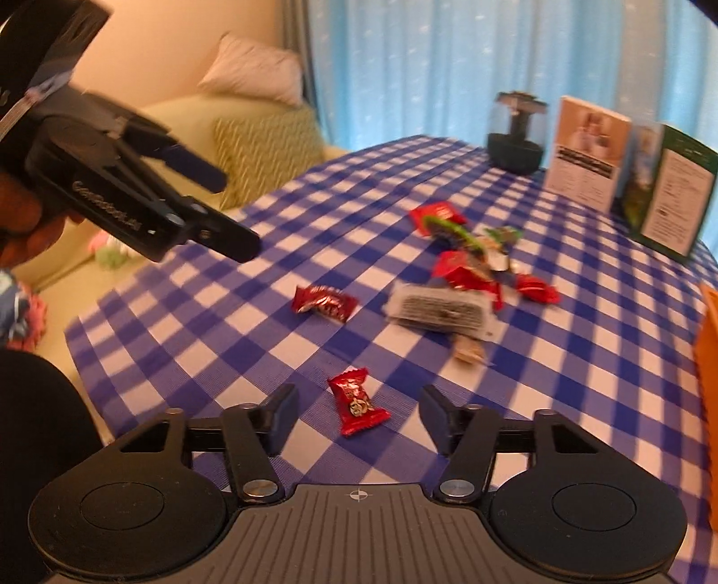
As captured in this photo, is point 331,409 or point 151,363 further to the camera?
point 151,363

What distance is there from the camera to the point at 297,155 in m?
1.177

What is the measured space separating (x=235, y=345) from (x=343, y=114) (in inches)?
54.27

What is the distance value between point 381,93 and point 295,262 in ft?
3.627

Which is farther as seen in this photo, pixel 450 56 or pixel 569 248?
pixel 450 56

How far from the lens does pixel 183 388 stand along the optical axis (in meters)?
0.218

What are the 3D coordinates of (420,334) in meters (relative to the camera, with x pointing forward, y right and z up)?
(0.261, 0.050, -0.018)

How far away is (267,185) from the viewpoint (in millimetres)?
1152

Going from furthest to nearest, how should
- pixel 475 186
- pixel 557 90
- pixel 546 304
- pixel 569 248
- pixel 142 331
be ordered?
pixel 557 90 → pixel 475 186 → pixel 569 248 → pixel 546 304 → pixel 142 331

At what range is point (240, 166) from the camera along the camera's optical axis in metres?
1.101

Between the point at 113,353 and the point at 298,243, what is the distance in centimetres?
22.4

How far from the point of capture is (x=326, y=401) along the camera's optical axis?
0.215 metres

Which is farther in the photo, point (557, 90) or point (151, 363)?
point (557, 90)

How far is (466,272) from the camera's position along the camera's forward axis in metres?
0.270

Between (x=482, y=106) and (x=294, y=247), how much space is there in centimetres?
84.0

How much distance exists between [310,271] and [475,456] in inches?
10.68

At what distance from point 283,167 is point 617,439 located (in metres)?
1.256

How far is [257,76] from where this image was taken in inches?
42.29

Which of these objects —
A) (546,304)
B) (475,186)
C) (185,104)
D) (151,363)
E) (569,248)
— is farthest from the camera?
(185,104)

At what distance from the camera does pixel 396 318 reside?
0.893 feet

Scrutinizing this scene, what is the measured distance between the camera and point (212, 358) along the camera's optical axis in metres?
0.240

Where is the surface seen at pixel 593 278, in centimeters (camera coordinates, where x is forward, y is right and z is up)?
(31.8, 27.2, 3.8)

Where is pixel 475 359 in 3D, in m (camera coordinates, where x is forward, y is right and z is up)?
(0.220, 0.081, -0.033)
